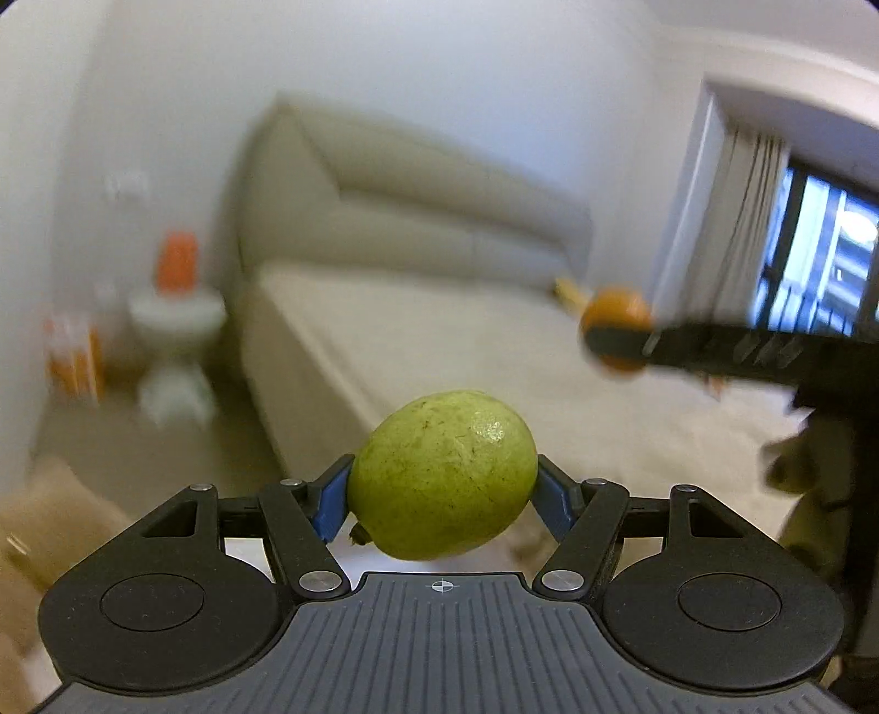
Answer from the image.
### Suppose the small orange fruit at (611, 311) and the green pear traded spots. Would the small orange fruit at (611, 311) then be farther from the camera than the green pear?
no

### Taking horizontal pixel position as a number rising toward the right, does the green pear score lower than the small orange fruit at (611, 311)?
yes

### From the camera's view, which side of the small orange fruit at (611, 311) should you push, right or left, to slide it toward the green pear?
right

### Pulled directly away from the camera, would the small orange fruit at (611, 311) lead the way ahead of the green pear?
yes

